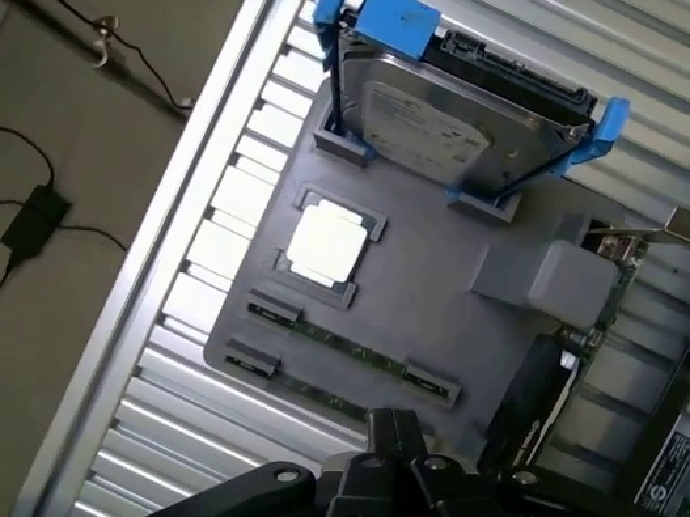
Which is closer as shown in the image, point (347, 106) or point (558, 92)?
point (558, 92)

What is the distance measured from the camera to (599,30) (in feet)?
1.106

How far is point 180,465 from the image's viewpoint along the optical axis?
0.346m

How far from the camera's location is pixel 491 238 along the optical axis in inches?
13.11

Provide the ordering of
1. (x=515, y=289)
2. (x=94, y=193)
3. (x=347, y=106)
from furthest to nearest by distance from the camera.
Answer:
(x=94, y=193) > (x=347, y=106) > (x=515, y=289)

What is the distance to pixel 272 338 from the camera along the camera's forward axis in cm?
33.7

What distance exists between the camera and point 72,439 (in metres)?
0.350

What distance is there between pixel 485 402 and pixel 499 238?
4.21 inches

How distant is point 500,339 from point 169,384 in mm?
224

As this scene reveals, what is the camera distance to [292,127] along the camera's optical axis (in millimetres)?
347

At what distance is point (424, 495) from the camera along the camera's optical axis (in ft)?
0.311

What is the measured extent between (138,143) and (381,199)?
1.045 meters

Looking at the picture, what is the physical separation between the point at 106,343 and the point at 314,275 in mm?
151

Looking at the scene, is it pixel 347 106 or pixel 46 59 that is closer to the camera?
pixel 347 106

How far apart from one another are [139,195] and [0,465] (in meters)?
0.748

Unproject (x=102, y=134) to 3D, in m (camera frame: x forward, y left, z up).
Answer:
(1.223, 0.570, 0.292)

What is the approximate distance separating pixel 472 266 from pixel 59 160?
1.196 metres

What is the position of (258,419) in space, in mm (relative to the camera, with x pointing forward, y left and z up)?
(345, 58, -109)

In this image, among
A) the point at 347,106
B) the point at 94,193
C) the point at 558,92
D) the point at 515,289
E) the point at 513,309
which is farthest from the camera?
the point at 94,193

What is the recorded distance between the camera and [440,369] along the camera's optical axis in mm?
333

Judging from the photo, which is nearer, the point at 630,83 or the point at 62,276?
the point at 630,83

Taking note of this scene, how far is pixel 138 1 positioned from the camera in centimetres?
121.9

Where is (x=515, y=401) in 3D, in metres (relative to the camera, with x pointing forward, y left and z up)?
(0.290, -0.097, -0.082)
